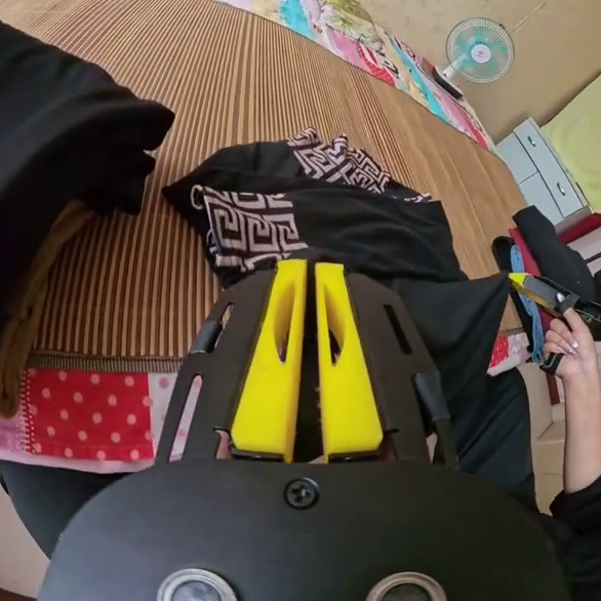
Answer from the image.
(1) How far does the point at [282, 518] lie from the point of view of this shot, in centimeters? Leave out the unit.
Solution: 5
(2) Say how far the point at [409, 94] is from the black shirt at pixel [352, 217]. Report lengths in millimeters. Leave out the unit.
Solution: 887
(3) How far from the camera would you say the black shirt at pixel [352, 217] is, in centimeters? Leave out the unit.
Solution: 41
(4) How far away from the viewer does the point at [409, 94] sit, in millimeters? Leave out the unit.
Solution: 885
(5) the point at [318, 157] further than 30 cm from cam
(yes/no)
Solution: yes
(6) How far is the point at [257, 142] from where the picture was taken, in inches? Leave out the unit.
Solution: 15
